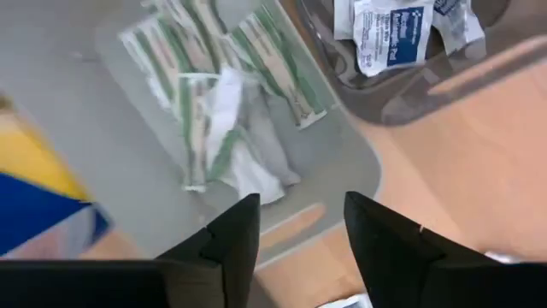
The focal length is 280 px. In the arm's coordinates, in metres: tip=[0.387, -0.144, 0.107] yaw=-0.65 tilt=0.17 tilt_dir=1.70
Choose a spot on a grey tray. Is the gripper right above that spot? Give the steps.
Grey tray: at (343, 162)
Where the gripper would land: (306, 149)
Offset right in the image ~ 0.028 m
Offset up in the image ~ -0.009 m
Image right, in the arm's axes = (cos(yaw), sin(yaw)) = (cos(-0.65), sin(-0.65)) = (0.796, -0.605)
Image up, in the arm's axes = (-sin(yaw), cos(yaw)) = (0.605, 0.796)
Move = offset right * image right + offset up * image up = 0.028 * (0.796, -0.605) + (-0.009) * (0.605, 0.796) = (0.017, -0.024) m
Goal = tip + move = (0.387, -0.144) + (0.017, -0.024) = (0.404, -0.168) m
Distance to move = sqrt(0.017**2 + (-0.024)**2) = 0.029 m
Lined up (within 0.02 m)? 0.029 >= 0.02, so no
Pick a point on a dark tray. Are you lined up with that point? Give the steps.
Dark tray: at (402, 94)
Where the gripper would land: (306, 149)
Offset right in the image ~ 0.066 m
Offset up in the image ~ 0.041 m
Image right, in the arm's axes = (cos(yaw), sin(yaw)) = (cos(-0.65), sin(-0.65)) = (0.796, -0.605)
Image up, in the arm's axes = (-sin(yaw), cos(yaw)) = (0.605, 0.796)
Move = offset right * image right + offset up * image up = 0.066 * (0.796, -0.605) + 0.041 * (0.605, 0.796) = (0.077, -0.007) m
Goal = tip + move = (0.387, -0.144) + (0.077, -0.007) = (0.464, -0.151) m
Distance to move = sqrt(0.077**2 + (-0.007)**2) = 0.077 m
Lined up (within 0.02 m)? 0.077 >= 0.02, so no
